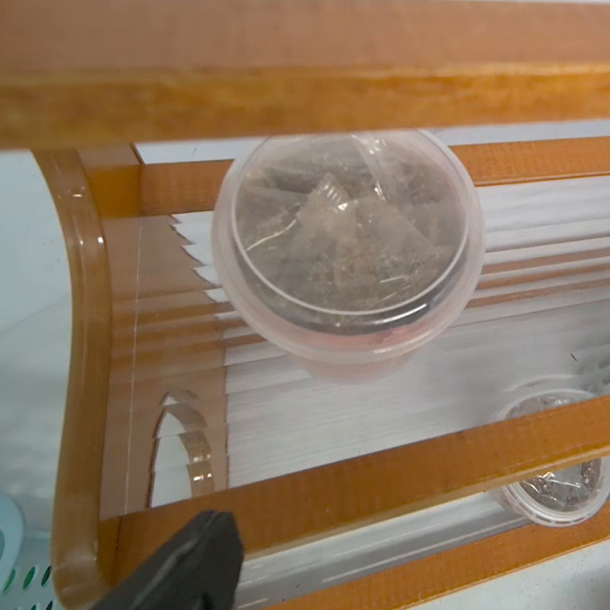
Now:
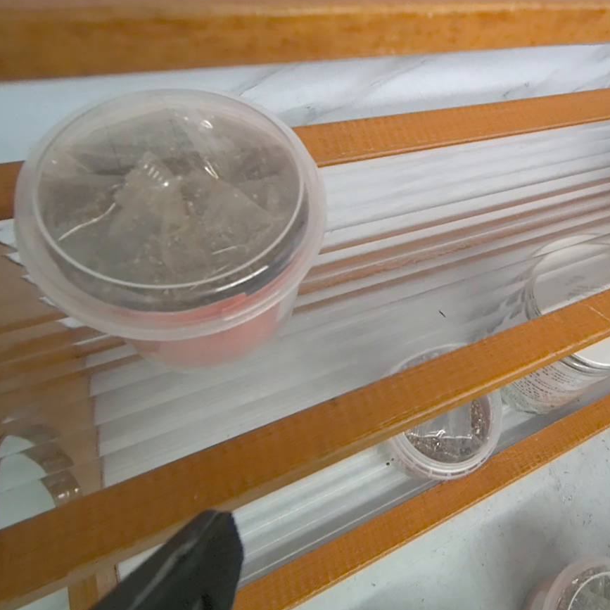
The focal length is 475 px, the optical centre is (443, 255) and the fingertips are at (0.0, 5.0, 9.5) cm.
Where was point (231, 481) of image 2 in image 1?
[361, 500]
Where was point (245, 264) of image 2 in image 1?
[409, 299]
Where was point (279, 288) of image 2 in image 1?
[433, 327]
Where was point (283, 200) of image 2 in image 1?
[444, 231]
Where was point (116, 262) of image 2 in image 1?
[293, 279]
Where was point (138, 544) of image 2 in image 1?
[274, 546]
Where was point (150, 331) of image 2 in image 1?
[313, 351]
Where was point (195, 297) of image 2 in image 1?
[359, 326]
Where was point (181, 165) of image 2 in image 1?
[354, 186]
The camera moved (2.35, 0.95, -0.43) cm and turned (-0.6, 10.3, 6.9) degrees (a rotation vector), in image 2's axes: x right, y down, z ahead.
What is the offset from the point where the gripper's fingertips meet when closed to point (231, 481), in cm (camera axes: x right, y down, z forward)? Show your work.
Match in image 1: (361, 500)
Lens distortion: small
With the camera's turn undone = (361, 500) rotated by (0.6, -10.3, -6.9) degrees = (302, 518)
Parallax in x = 302 - 231 = 71 px
Pixels from centre = 302 - 443 = -141 px
Depth = (focal length * move right - pixels from centre * move ahead) / parallax = (475 * 2.35 - (-141) * (-0.43)) / 71 = (1116.25 - 60.63) / 71 = 1055.62 / 71 = 14.9 cm
Right of the camera ≈ -6.7 cm
Down from the camera ≈ 6.7 cm
From the fingertips = (right, down, depth) - fingertips = (-6.7, 6.7, 14.9) - (0.0, 5.0, 9.5) = (-6.7, 1.7, 5.4) cm
Would the fingertips close on that exact spot? no
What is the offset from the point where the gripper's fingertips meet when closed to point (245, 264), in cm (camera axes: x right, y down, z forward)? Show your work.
Match in image 1: (409, 299)
Lens distortion: small
With the camera's turn undone = (409, 299) rotated by (0.6, -10.3, -6.9) degrees = (327, 304)
Parallax in x = 327 - 245 = 82 px
Pixels from centre = 327 - 443 = -116 px
Depth = (focal length * move right - pixels from centre * move ahead) / parallax = (475 * 2.35 - (-116) * (-0.43)) / 82 = (1116.25 - 49.88) / 82 = 1066.37 / 82 = 13.0 cm
Right of the camera = (x - centre x) * depth / focal length = (245 - 443) * 13.0 / 475 = -5.4 cm
Down from the camera = (y - centre y) * depth / focal length = (264 - 255) * 13.0 / 475 = 0.2 cm
From the fingertips = (right, down, depth) - fingertips = (-5.4, 0.2, 13.0) - (0.0, 5.0, 9.5) = (-5.4, -4.8, 3.5) cm
Would the fingertips close on that exact spot? no
